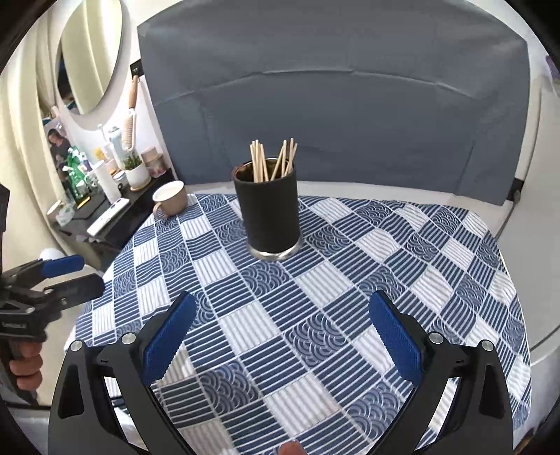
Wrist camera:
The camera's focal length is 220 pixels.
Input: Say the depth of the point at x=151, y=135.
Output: approx. 23.1 in
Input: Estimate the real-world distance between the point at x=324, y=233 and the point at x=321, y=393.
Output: approx. 12.3 in
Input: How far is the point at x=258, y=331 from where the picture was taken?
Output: approx. 12.1 in
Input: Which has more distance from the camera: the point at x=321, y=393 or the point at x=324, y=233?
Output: the point at x=324, y=233
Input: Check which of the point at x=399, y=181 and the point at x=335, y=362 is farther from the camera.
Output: the point at x=399, y=181
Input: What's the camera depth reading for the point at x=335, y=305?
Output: approx. 12.9 in
